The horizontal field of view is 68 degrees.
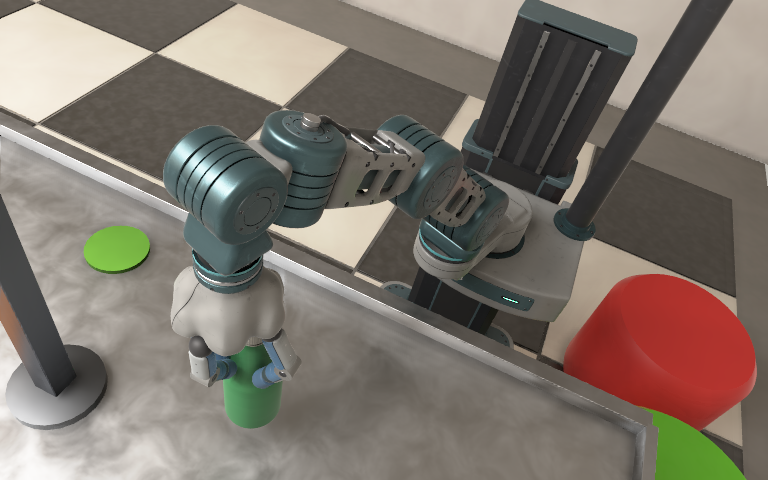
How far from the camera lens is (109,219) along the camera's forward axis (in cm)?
98.6

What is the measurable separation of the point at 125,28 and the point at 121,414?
2768 mm

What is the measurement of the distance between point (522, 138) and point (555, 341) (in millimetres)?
1142

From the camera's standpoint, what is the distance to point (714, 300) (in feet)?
6.050

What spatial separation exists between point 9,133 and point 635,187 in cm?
265.3

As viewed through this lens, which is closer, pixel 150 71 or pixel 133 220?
pixel 133 220

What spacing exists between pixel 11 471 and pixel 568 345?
1.767 metres

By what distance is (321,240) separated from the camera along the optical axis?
2220 mm

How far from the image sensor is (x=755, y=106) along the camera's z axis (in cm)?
308.1

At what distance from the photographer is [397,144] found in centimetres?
60.4

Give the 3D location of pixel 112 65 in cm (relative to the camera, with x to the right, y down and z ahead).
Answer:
(-130.7, -84.0, 273.5)

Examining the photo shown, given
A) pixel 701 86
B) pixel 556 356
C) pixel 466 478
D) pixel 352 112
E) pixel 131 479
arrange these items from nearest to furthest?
pixel 131 479 < pixel 466 478 < pixel 556 356 < pixel 352 112 < pixel 701 86

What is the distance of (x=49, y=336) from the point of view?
678mm

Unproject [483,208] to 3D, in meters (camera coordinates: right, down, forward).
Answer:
(0.149, -0.047, 0.854)

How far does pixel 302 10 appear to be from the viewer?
3.474 metres

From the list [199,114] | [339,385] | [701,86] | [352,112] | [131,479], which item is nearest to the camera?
[131,479]

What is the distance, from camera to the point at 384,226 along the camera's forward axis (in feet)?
7.701

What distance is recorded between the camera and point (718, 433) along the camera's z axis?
6.415 feet

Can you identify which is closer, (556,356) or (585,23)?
(585,23)

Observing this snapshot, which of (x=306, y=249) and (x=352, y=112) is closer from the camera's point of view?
(x=306, y=249)

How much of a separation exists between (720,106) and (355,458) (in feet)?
10.542

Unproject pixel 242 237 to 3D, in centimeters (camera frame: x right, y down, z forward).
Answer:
(-10.7, -0.2, 43.1)

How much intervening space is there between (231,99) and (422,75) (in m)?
1.099
